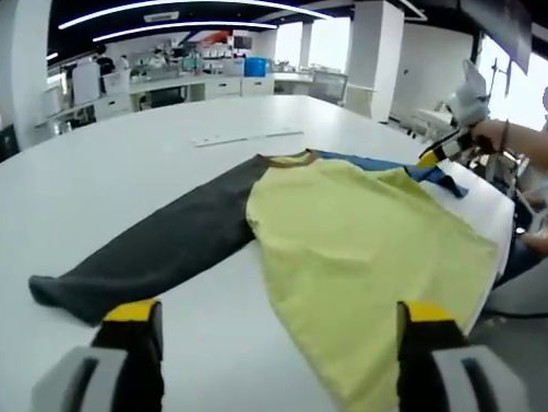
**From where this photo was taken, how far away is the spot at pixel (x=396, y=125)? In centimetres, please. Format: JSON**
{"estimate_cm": 423.9}

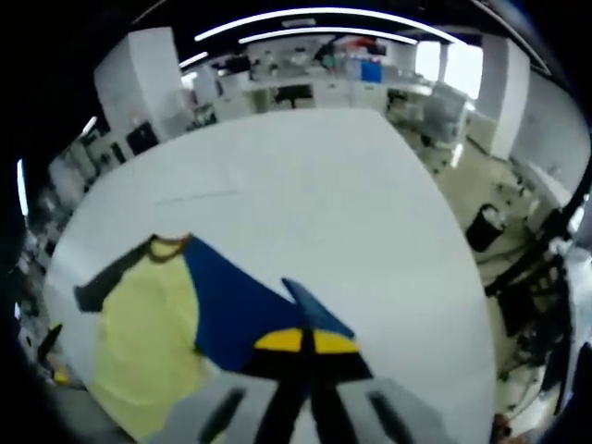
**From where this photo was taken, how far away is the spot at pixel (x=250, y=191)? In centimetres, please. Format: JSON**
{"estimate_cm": 40.3}

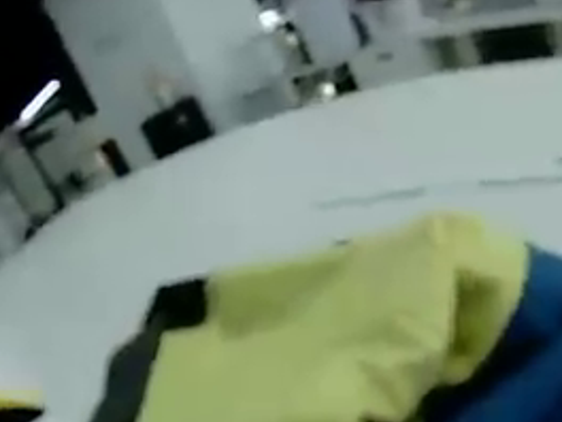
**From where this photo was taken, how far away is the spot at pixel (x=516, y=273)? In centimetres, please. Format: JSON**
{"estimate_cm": 19.2}

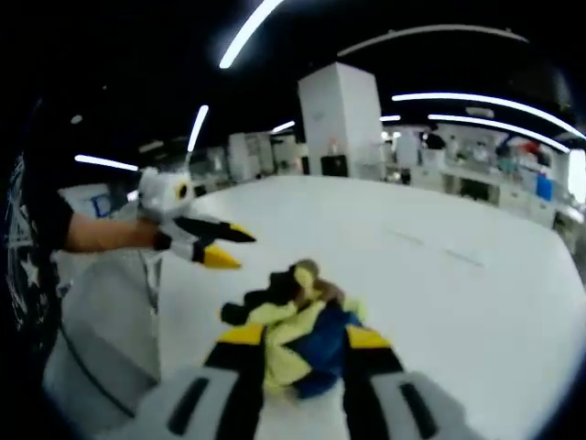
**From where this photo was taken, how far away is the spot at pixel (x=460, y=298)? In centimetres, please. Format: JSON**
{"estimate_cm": 22.5}

